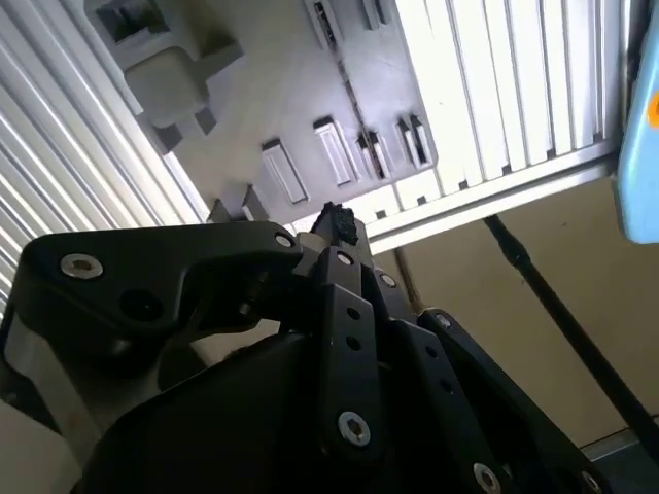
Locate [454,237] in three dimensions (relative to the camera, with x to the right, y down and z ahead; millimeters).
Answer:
(398, -28, 1284)

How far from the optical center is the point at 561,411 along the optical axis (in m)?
1.749

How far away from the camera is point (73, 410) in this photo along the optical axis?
0.062m

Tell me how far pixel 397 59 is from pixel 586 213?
1.201 m

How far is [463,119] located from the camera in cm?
34.1

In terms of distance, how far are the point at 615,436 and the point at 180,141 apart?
2.227m

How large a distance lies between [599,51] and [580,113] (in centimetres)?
4.7

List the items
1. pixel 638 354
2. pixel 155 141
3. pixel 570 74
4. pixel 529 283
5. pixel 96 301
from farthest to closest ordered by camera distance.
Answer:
pixel 638 354 → pixel 529 283 → pixel 570 74 → pixel 155 141 → pixel 96 301

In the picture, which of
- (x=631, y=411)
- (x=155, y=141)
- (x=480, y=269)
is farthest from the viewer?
(x=480, y=269)

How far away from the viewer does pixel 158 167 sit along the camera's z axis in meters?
0.356

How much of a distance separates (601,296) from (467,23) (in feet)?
4.757

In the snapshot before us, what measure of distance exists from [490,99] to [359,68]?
11.3 cm

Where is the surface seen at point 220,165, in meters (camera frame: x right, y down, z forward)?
(-0.092, -0.069, 0.348)

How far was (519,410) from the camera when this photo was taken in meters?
0.090

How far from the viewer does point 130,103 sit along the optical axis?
1.074ft

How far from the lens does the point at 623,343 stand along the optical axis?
153.5 cm

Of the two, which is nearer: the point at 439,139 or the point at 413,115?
the point at 413,115

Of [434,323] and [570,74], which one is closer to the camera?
[434,323]

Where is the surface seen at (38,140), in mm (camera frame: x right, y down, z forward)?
(-243, -89, 339)

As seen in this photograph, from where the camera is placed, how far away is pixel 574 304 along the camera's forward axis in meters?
1.440

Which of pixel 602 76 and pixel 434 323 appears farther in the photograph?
pixel 602 76

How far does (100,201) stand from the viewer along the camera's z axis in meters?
0.371

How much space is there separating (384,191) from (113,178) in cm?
24.3
